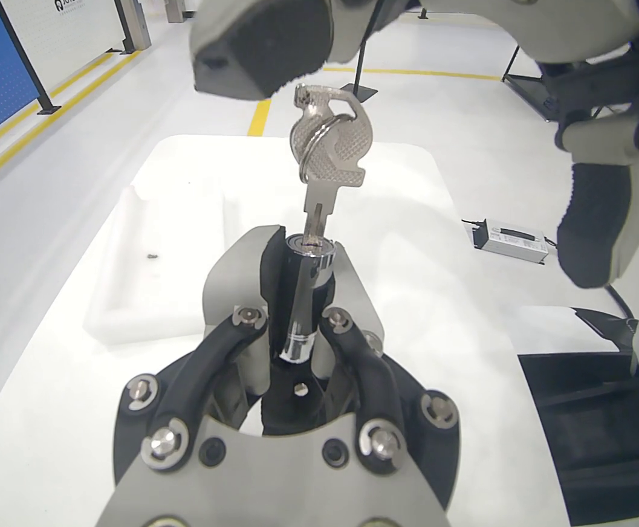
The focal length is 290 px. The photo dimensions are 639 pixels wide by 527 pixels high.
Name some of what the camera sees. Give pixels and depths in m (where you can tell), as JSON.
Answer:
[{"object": "keyhole", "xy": [311, 243], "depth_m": 0.105}, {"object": "split ring", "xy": [300, 162]}, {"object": "lock", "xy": [303, 298], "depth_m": 0.104}]

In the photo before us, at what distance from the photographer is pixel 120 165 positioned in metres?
1.52

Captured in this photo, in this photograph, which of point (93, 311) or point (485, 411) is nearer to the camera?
point (93, 311)

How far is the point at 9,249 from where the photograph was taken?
1092 mm

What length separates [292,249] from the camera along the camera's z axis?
0.10 m

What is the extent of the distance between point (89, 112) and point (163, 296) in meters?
2.53

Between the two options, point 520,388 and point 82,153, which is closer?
point 520,388

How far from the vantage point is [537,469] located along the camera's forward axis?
0.985ft

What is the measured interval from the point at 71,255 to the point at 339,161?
148.4 centimetres

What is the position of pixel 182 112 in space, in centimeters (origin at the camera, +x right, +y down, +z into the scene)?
(-101.7, -114.0, 198.3)

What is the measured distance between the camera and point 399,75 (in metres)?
2.66

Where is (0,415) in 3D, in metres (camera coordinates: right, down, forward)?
(-0.346, 0.170, 0.255)

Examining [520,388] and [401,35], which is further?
[401,35]

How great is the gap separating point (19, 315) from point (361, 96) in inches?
99.90

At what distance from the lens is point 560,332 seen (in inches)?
28.44

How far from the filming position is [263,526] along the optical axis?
0.05 meters

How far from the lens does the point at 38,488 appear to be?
22.7 centimetres

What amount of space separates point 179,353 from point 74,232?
133.6cm
